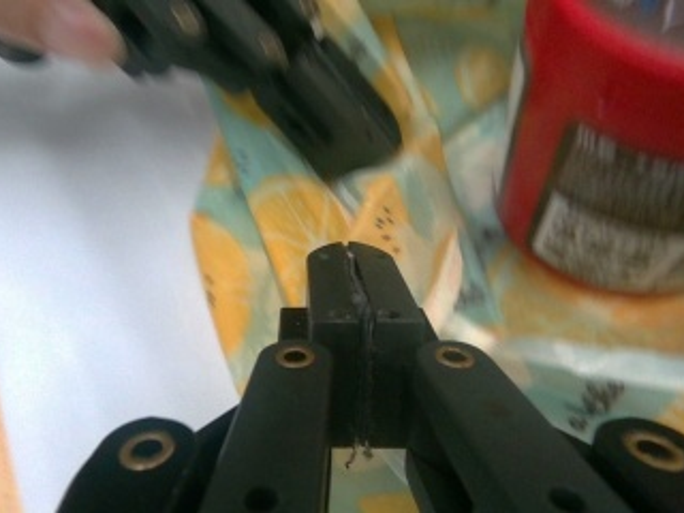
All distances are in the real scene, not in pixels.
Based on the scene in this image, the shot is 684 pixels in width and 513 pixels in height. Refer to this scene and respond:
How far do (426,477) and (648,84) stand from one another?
6.4cm

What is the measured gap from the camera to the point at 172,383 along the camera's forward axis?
14.0 cm

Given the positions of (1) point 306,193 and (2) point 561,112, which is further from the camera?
(1) point 306,193

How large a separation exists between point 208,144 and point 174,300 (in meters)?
0.063

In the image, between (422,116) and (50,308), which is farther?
(50,308)

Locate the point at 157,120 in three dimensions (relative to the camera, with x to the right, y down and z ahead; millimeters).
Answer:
(-77, -57, 188)

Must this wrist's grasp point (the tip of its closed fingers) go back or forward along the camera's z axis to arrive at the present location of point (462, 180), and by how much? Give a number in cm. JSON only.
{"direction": "forward", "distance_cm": 3.1}

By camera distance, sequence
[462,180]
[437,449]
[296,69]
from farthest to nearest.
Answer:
[462,180], [296,69], [437,449]

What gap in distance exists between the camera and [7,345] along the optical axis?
15.6 centimetres

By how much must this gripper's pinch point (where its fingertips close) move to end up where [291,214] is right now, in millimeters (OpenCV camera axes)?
(-13, -17, 1)

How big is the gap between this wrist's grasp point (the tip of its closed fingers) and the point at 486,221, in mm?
51

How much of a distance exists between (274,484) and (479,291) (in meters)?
0.087

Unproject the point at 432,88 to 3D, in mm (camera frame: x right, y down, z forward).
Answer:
(29, -54, 152)

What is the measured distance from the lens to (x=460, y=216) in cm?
13.2

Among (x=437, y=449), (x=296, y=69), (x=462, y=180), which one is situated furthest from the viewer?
(x=462, y=180)

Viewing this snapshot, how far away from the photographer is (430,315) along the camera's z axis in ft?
0.316

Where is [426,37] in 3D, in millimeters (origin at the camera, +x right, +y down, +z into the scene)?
(27, -72, 154)

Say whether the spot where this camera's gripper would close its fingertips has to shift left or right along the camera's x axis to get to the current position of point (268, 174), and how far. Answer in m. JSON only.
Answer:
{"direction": "left", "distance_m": 0.021}

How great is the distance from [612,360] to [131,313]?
5.38 inches

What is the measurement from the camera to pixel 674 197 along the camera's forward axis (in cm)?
8.3

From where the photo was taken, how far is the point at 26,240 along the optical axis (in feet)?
0.572

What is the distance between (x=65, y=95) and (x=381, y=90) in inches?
6.29

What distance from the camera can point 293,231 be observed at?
0.354 ft

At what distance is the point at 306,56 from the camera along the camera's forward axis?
0.119 m

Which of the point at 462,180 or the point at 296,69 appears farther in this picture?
the point at 462,180

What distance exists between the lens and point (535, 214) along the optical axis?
0.112 m

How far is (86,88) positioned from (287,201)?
0.148 m
